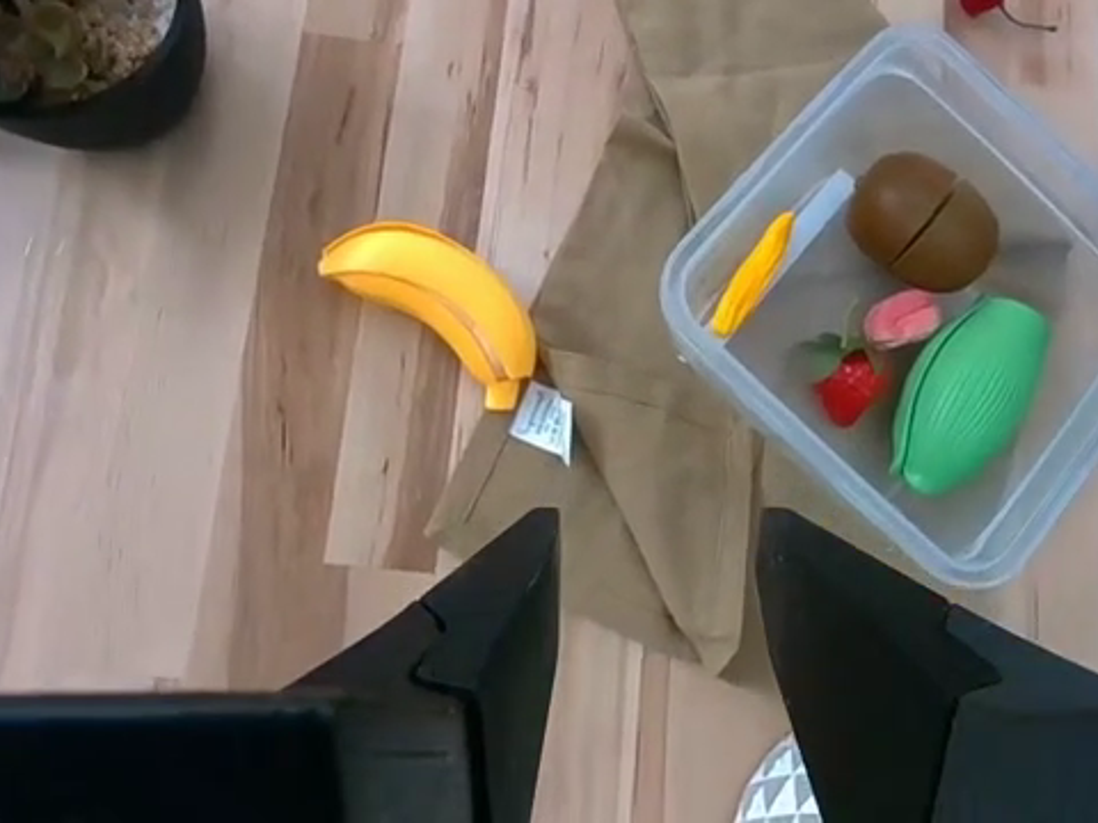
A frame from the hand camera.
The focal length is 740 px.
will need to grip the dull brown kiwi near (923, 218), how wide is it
about 0.046 metres
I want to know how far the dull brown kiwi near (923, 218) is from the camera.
about 0.308 metres
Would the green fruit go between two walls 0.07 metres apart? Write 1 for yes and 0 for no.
1
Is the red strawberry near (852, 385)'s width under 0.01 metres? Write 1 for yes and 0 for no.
0
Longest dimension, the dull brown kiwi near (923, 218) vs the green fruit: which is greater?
the green fruit
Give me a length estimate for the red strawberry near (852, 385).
about 0.038 metres
